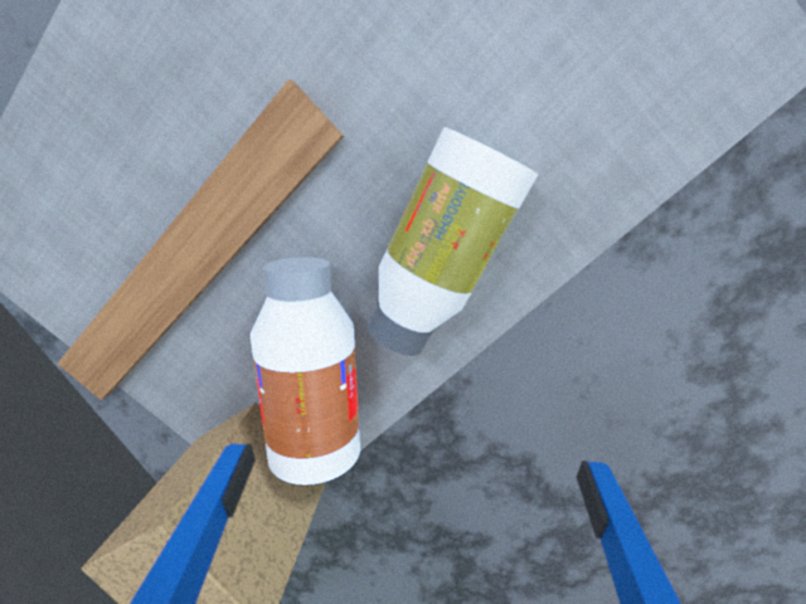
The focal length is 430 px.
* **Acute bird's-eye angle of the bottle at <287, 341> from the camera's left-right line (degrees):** 89 degrees
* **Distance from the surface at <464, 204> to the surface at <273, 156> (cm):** 9.7 centimeters
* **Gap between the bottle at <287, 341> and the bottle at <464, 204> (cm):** 0.8 centimeters
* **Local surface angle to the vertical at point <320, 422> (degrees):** 60 degrees
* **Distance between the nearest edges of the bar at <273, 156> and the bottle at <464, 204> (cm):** 4.3 centimeters
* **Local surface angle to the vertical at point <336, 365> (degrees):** 35 degrees
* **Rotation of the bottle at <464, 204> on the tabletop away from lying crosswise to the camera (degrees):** 65 degrees
